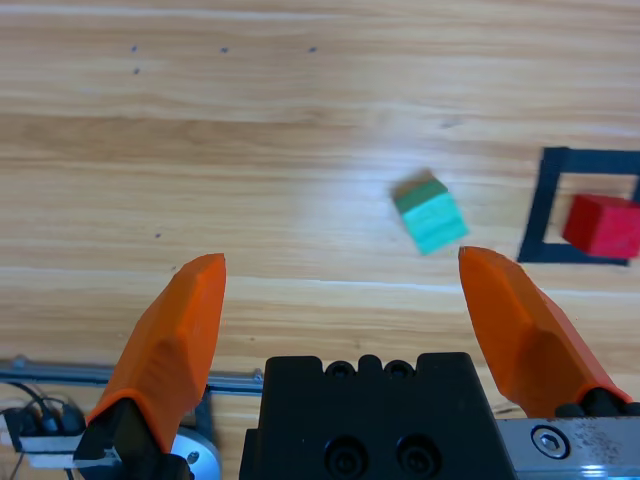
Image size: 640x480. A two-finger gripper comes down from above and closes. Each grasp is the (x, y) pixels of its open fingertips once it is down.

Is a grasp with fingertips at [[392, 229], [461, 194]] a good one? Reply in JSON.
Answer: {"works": true}

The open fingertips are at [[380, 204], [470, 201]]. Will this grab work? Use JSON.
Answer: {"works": true}

